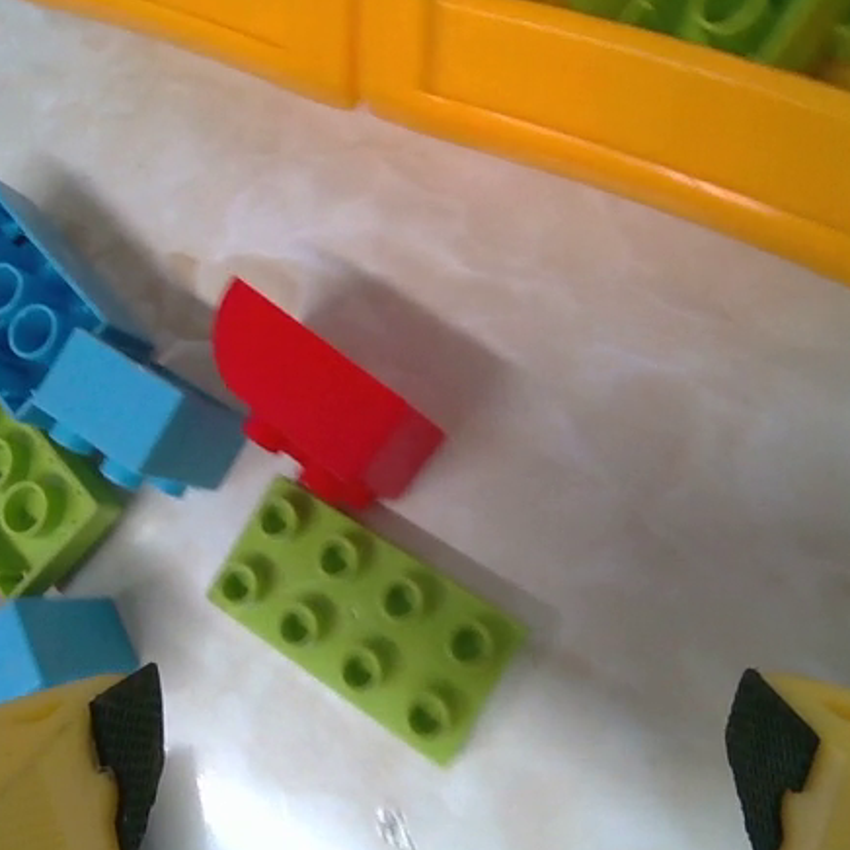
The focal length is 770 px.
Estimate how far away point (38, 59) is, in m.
0.225
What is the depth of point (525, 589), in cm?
16.0
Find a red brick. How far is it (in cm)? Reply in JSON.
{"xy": [326, 402], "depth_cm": 14.6}
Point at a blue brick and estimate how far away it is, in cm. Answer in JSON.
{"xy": [51, 328], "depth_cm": 18.5}
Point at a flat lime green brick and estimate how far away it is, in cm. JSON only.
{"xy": [367, 617], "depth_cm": 15.7}
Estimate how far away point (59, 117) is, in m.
0.218
